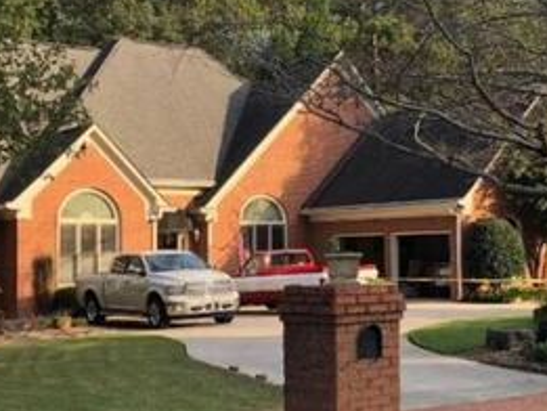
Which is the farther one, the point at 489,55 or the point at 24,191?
the point at 24,191

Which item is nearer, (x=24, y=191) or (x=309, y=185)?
(x=24, y=191)

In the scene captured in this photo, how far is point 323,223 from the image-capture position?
40.7 metres

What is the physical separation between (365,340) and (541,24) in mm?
8702

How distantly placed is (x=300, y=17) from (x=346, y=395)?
34.3 ft

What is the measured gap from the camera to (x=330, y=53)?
1990 cm

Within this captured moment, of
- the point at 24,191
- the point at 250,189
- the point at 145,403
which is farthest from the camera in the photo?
the point at 250,189

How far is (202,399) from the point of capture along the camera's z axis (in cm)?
1452

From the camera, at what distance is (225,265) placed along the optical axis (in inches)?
1503

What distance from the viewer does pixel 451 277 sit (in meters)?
37.3

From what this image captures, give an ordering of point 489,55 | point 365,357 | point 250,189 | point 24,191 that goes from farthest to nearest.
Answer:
point 250,189 → point 24,191 → point 489,55 → point 365,357

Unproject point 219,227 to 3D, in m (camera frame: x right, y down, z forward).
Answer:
(-1.59, 0.64, 38.07)

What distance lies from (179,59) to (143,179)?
4884 millimetres

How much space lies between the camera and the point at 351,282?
391 inches

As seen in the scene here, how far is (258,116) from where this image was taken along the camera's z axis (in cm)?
4074

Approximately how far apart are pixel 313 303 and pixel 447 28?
6.92 meters

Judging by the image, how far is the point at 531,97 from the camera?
1753cm

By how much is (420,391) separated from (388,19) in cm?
487

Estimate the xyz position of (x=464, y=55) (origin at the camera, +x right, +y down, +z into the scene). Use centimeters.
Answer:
(236, -186, 1580)

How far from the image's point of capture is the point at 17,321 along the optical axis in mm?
30307

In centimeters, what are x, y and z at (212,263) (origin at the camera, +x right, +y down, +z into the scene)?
(-177, 168, 3797)

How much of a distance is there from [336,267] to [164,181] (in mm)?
27849

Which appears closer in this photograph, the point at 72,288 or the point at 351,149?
the point at 72,288
